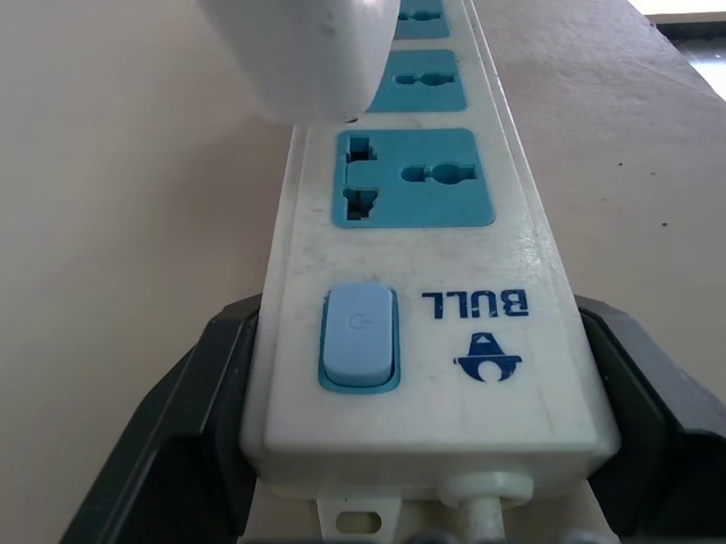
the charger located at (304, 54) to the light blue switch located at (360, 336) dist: 2 in
